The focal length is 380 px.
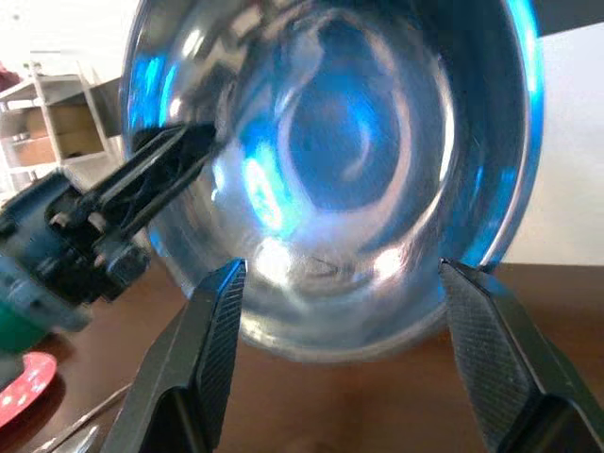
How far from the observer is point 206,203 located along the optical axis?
0.682 feet

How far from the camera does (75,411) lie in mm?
446

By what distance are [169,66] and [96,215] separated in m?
0.090

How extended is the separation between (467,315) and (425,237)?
0.213ft

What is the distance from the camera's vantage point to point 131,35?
0.187 metres

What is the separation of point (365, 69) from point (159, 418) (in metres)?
0.152

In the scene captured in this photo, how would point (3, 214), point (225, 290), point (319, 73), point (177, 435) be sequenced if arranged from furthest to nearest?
point (319, 73)
point (3, 214)
point (225, 290)
point (177, 435)

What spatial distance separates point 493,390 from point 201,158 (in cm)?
14.9

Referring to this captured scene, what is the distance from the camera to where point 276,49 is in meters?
0.185

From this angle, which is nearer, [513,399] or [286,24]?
[513,399]

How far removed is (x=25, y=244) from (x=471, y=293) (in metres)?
0.148

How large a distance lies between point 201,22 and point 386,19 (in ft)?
0.301

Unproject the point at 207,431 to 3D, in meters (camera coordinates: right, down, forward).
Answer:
(-0.018, 0.039, 0.069)

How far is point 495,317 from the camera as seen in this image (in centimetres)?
7.9

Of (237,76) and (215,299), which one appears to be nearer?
(215,299)

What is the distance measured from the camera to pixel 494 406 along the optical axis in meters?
0.073

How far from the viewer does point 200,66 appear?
197 millimetres

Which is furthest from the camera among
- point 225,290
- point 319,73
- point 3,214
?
point 319,73

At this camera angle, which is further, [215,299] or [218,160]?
[218,160]

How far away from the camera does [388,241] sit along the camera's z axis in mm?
168

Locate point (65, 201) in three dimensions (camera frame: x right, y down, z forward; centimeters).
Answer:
(-9.2, -0.7, 14.7)

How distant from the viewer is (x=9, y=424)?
45.6cm

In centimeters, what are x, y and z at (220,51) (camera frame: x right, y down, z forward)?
(-4.2, -8.5, 19.3)
